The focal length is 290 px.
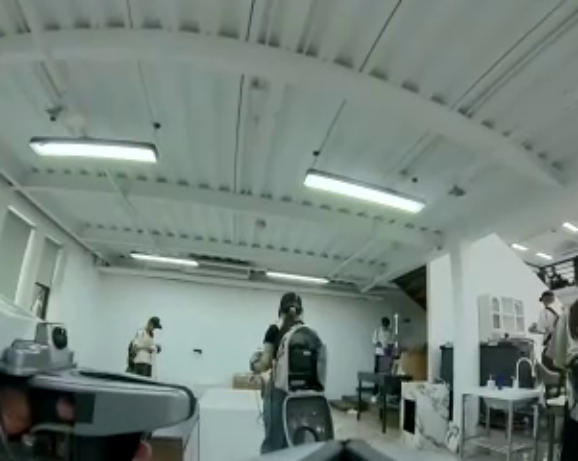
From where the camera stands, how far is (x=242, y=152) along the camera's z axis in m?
2.821

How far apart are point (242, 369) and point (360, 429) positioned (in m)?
2.285

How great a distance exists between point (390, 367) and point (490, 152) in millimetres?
3567

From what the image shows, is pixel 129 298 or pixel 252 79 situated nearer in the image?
pixel 252 79

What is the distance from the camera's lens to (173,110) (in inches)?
92.88

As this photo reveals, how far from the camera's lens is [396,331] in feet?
14.787

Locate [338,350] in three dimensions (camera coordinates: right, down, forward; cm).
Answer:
(84.0, 208.8, 469.2)

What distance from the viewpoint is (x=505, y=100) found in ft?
5.682

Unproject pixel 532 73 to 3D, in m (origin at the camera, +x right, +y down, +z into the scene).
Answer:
(1.532, -1.145, 1.467)

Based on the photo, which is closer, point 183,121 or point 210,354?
point 183,121

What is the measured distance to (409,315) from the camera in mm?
4894

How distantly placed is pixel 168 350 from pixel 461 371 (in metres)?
4.802

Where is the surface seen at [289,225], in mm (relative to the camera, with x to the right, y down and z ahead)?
(-3, -70, 4162)

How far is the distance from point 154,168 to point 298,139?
1.631 metres

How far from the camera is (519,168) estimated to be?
6.688ft

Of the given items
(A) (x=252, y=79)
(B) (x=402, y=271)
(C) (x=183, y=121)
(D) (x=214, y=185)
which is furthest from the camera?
(B) (x=402, y=271)

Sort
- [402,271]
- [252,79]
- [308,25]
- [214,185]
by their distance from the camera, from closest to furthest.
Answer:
[308,25] < [252,79] < [214,185] < [402,271]

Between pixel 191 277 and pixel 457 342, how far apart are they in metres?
4.531

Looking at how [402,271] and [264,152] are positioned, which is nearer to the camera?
[264,152]

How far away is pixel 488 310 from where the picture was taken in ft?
12.556

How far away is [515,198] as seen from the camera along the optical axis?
257.7cm

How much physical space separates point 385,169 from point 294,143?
0.907 metres

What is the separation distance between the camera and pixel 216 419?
2.388m
